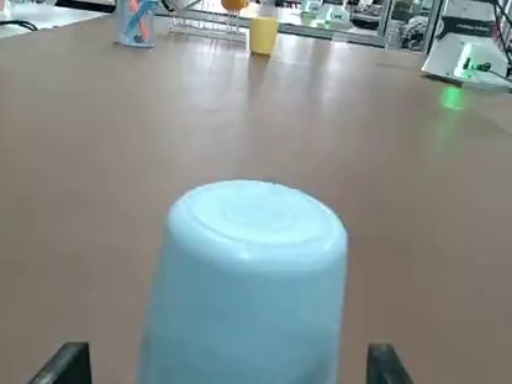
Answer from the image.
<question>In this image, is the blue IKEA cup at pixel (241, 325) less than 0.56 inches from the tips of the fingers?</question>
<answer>no</answer>
